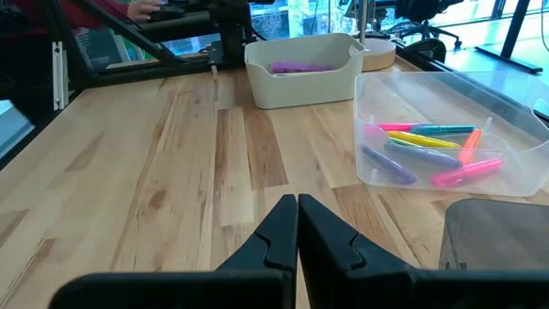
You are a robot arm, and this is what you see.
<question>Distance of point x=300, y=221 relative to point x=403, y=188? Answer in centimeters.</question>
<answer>28 cm</answer>
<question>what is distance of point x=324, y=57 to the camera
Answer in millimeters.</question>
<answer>603 mm</answer>
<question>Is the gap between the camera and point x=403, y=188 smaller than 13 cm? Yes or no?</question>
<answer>no</answer>
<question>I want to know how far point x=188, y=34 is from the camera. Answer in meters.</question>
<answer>0.99 m</answer>
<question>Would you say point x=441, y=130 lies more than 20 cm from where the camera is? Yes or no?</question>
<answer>yes</answer>
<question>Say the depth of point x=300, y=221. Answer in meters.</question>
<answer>0.09 m</answer>
